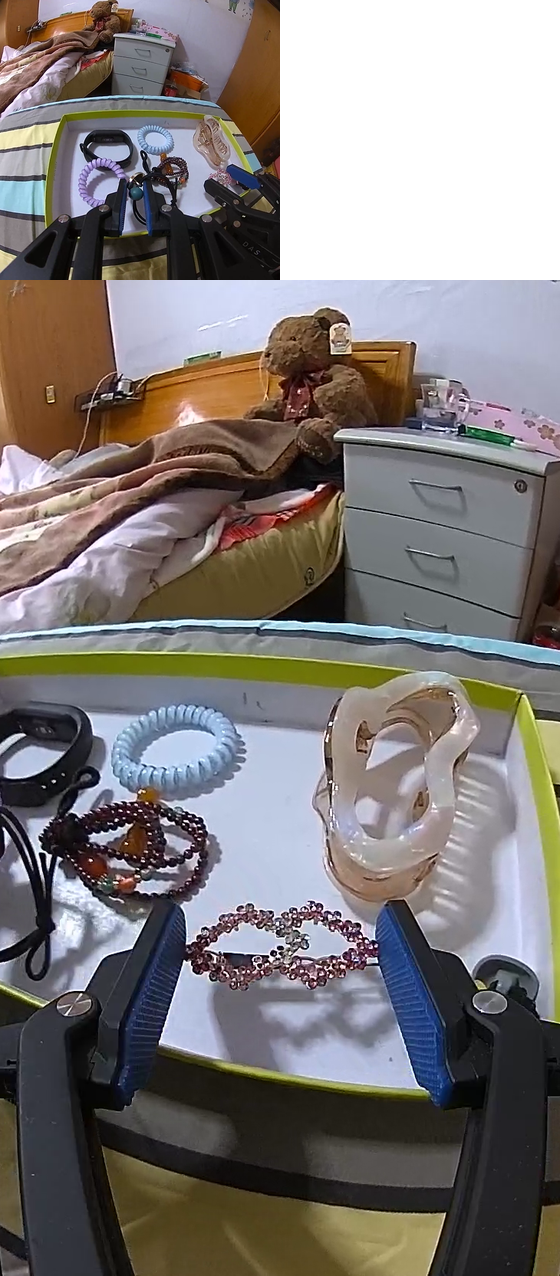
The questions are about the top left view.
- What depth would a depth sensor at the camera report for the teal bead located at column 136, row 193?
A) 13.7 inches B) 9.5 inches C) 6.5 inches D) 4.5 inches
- D)
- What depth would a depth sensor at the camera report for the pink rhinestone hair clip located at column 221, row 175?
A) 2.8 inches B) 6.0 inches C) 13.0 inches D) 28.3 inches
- B)
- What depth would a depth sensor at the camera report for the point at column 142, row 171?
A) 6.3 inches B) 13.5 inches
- A)
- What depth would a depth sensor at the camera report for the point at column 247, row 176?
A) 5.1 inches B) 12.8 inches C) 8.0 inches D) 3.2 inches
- A)
